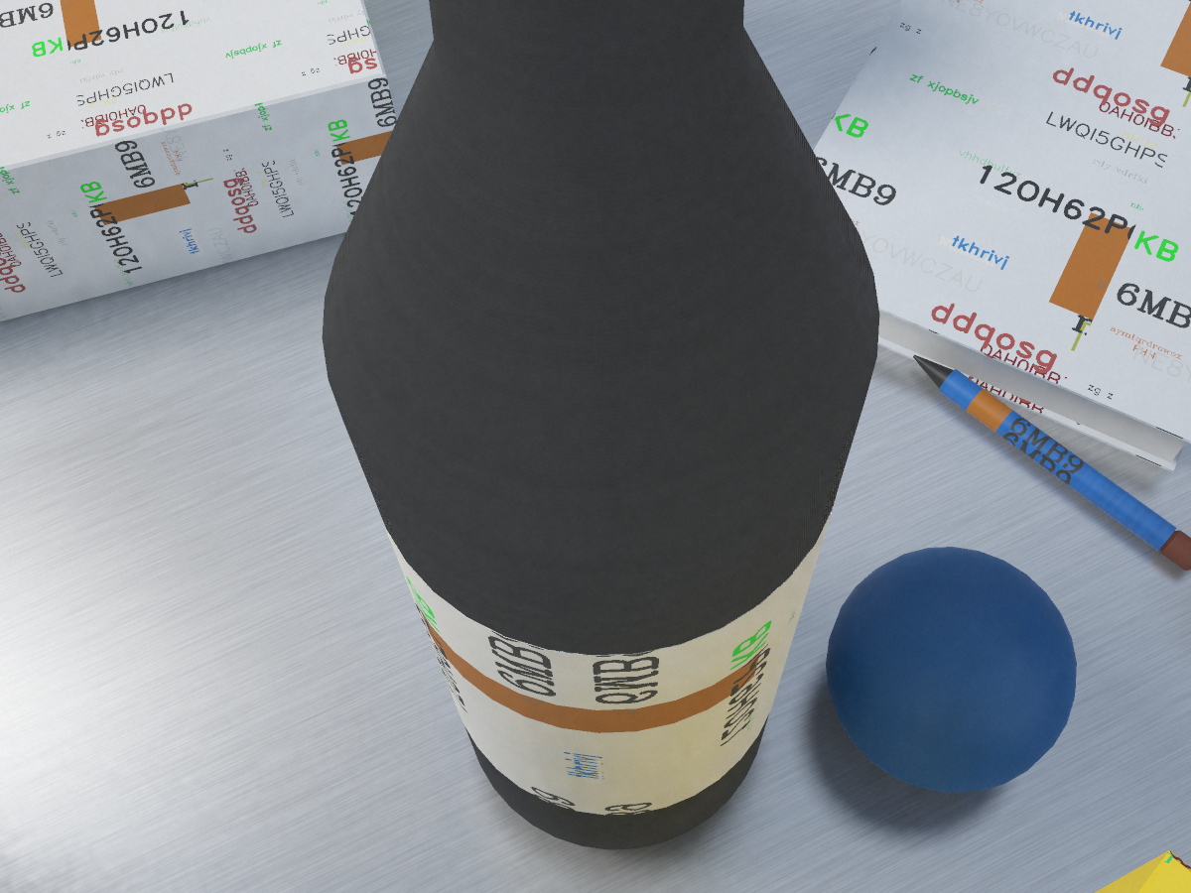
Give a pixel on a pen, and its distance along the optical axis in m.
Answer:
(1061,462), 0.379 m

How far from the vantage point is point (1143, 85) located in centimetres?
42.1

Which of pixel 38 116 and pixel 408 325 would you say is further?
pixel 38 116

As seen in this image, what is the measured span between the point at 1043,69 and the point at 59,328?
301 mm

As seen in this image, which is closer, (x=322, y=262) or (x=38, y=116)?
(x=38, y=116)

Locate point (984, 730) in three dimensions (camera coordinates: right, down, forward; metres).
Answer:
(0.084, 0.061, 0.306)

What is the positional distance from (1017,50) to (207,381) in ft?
0.852

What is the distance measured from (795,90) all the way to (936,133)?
5.2 cm

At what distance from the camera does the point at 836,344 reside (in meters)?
0.176

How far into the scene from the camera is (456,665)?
0.250 meters

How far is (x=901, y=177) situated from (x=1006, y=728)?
17.2 cm

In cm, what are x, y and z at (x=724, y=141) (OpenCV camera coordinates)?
(1.3, -3.1, 14.6)

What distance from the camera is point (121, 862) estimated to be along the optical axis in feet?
1.132

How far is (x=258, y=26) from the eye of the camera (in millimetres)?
381

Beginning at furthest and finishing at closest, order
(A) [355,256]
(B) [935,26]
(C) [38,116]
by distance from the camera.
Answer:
(B) [935,26] > (C) [38,116] > (A) [355,256]

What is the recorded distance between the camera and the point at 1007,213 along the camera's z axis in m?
0.402

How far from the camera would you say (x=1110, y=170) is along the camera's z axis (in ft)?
1.339

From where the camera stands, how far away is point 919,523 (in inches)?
14.95
